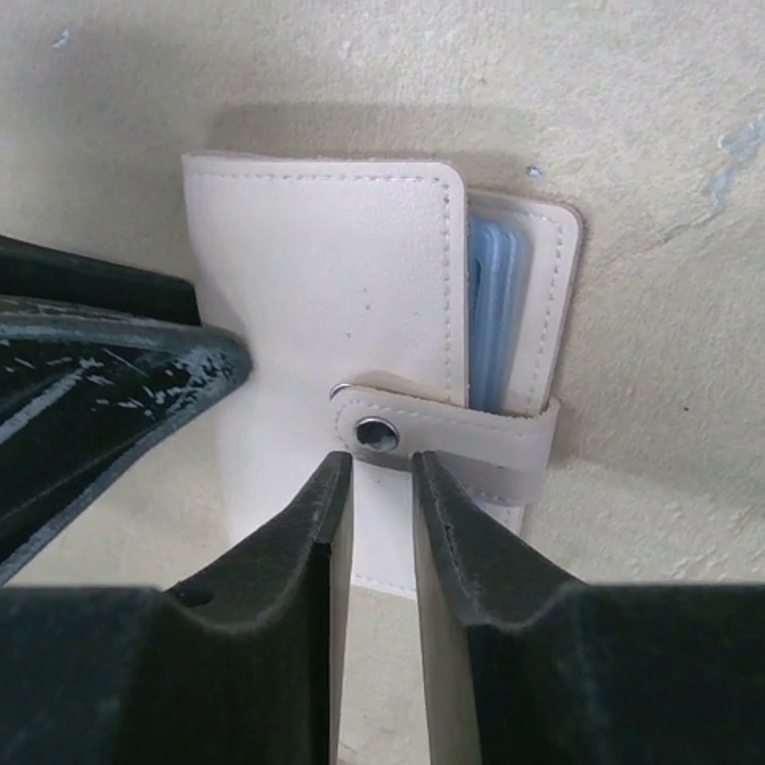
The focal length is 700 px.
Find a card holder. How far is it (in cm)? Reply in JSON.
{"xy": [327, 238], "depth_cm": 13.9}
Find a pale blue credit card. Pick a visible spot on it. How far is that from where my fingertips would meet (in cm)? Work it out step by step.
Where the fingertips would meet: pixel (381, 465), depth ≈ 15.0 cm
Pale blue credit card: pixel (496, 266), depth ≈ 13.7 cm
Forward = object depth - fingertip depth = 13.7 - 15.0 = -1.3 cm
Right of the fingertips ≈ 2.3 cm
Down from the fingertips ≈ -4.0 cm
Distance = √(forward² + right² + down²) = √((-1.3)² + 2.3² + (-4.0)²) = 4.8 cm
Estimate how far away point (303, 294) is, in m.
0.147
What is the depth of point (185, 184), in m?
0.151
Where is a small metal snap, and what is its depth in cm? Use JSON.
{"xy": [378, 437], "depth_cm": 15.5}
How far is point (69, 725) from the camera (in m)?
0.031
